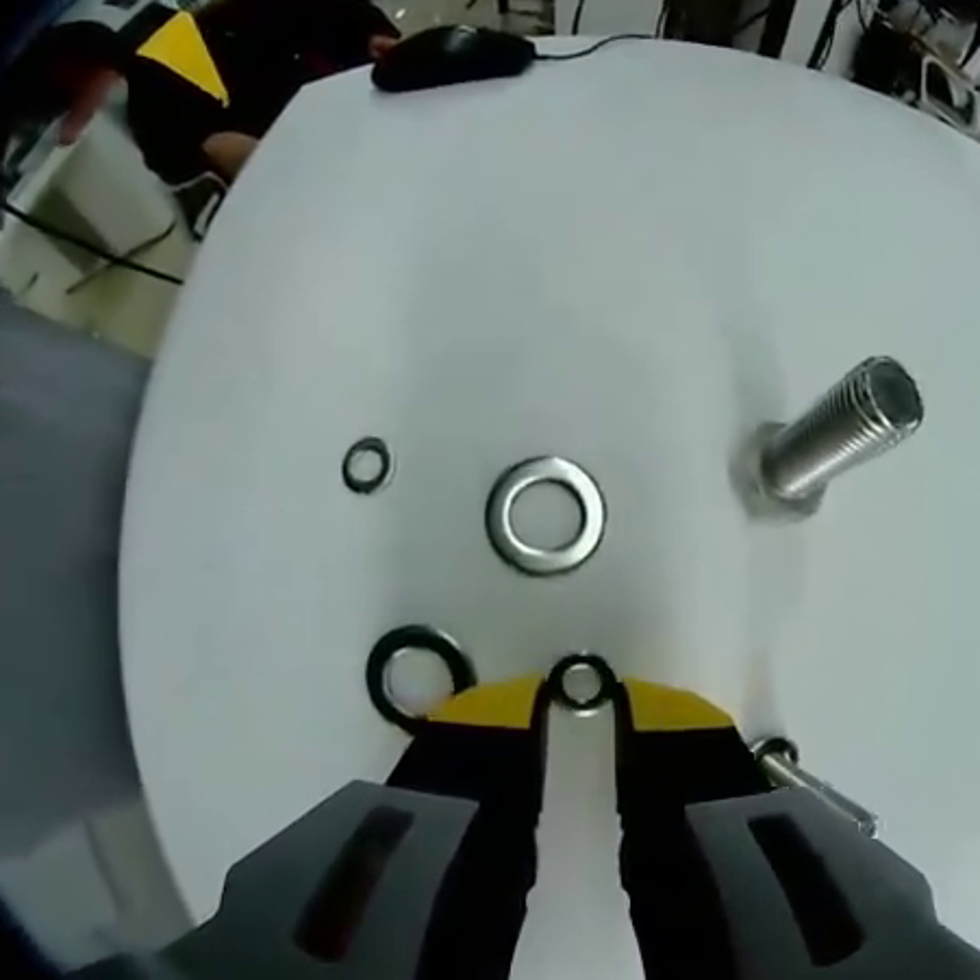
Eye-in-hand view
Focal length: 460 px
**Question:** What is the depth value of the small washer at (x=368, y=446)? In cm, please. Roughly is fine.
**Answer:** 14 cm.

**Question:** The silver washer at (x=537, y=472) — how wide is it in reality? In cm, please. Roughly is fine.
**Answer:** 3 cm.

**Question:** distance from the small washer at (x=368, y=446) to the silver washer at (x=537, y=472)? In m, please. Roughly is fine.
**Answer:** 0.06 m.

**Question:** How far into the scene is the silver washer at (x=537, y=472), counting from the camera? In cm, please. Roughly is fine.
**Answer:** 14 cm.

